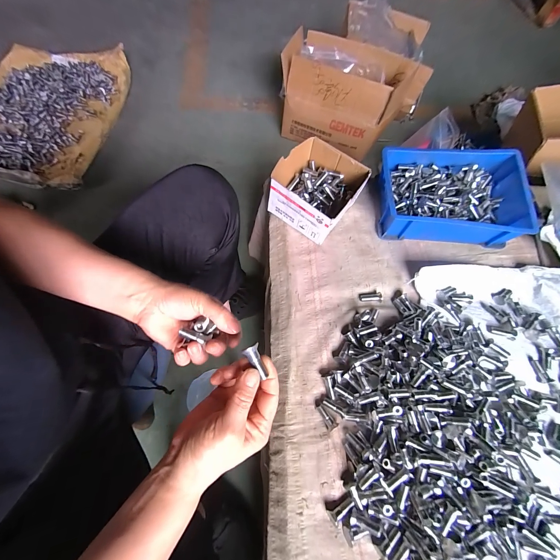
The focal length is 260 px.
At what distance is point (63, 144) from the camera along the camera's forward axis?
94.6 centimetres

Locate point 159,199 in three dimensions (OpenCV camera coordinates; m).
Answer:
(-0.177, -0.118, 0.383)

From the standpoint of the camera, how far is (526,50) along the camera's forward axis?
1.407m

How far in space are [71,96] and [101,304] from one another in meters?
1.266

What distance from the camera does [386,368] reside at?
38.4cm

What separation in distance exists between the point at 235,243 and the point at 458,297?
1.371 feet

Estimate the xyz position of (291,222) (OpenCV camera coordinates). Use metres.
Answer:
(0.021, -0.110, 0.495)

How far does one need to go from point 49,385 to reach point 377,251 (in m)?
0.494

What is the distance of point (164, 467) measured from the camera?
0.741 feet

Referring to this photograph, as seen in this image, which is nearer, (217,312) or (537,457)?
(217,312)

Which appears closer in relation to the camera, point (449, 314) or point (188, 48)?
point (449, 314)

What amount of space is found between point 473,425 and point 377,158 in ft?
3.433

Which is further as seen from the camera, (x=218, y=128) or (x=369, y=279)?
(x=218, y=128)

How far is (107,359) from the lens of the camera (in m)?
0.360

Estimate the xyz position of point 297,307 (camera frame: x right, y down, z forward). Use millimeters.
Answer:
(30, 47, 437)

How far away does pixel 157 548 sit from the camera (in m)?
0.201

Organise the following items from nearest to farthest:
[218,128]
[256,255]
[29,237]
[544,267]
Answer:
[29,237]
[544,267]
[256,255]
[218,128]

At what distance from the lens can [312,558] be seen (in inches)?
12.33

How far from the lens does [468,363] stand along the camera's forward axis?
1.321 ft

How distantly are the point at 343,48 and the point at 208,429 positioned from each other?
3.907 feet

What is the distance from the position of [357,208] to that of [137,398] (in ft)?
1.772

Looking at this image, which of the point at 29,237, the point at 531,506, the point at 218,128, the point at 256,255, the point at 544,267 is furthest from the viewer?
the point at 218,128

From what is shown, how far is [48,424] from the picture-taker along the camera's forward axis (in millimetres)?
212
